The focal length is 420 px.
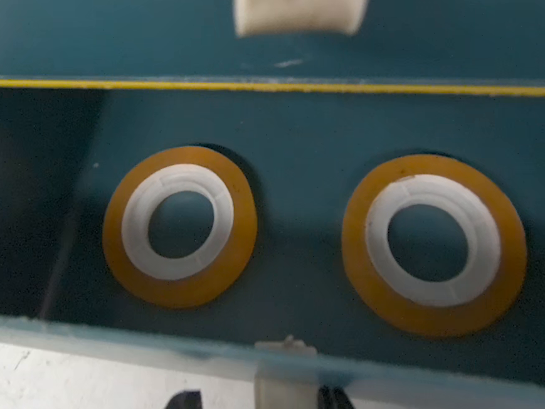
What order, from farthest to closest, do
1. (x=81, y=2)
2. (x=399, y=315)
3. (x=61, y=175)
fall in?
(x=61, y=175)
(x=399, y=315)
(x=81, y=2)

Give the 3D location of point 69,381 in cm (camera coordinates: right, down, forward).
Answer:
(-6.8, 5.5, 14.3)

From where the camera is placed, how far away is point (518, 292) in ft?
0.434

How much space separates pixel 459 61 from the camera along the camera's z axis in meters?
0.071

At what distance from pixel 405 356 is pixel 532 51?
91 millimetres

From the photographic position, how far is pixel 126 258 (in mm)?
146

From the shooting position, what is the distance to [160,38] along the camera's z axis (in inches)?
3.00

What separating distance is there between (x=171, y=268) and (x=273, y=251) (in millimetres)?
35

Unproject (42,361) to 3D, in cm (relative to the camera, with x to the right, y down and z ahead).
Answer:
(-7.9, 5.0, 14.6)

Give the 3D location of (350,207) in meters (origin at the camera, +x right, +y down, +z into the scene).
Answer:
(0.026, 0.000, 0.146)

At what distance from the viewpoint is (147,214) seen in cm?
15.4

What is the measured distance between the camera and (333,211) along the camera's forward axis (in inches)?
5.91

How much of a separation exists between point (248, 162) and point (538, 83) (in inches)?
4.04

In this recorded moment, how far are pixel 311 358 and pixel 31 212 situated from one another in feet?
0.361

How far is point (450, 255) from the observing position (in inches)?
5.53

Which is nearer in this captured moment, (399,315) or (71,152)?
(399,315)

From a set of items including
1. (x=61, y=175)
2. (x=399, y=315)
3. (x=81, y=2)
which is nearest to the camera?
(x=81, y=2)

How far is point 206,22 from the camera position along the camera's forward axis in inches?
2.81

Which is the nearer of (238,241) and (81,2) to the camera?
(81,2)

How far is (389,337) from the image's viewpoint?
0.134m

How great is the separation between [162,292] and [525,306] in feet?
0.376

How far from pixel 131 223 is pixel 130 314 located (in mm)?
29

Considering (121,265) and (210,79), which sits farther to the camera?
(121,265)
